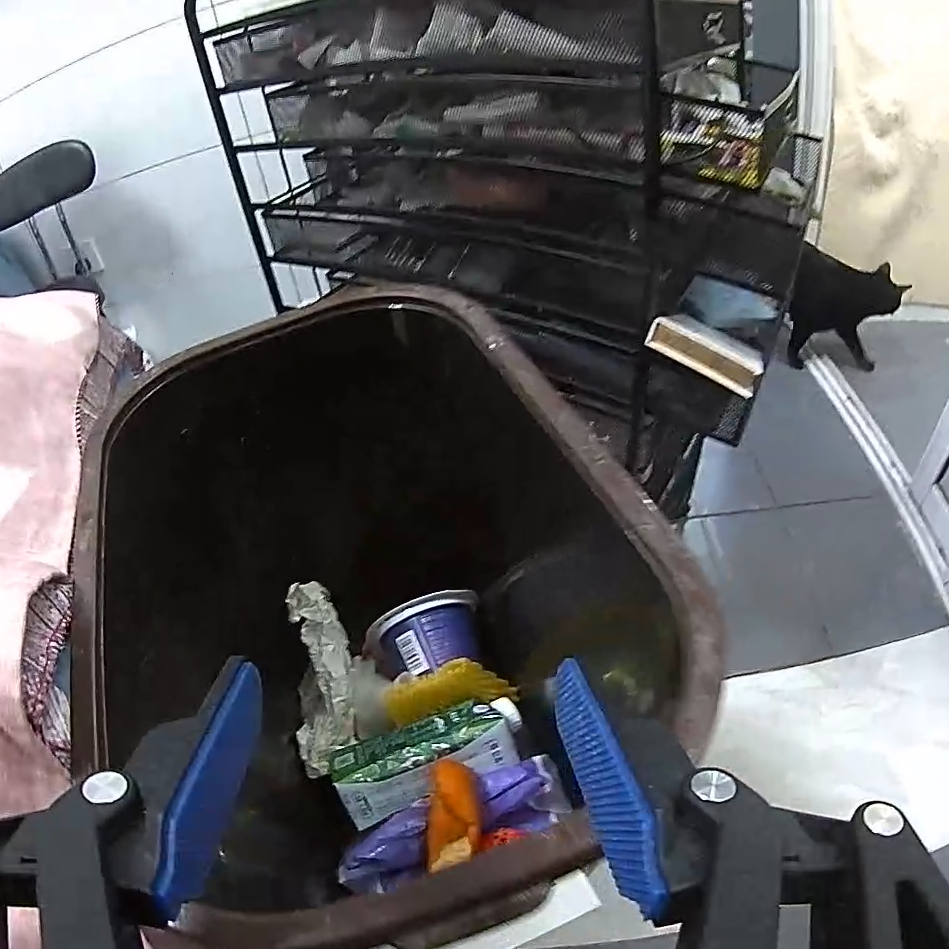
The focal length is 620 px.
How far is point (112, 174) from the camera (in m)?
1.041
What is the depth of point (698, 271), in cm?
38.6
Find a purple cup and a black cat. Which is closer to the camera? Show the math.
Purple cup: at (422, 634), depth ≈ 43.1 cm
Black cat: at (855, 291), depth ≈ 102.6 cm
Comparison: 43.1 < 102.6
Closer to the camera: purple cup
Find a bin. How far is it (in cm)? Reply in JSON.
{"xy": [372, 440], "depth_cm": 37.7}
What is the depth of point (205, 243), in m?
1.182
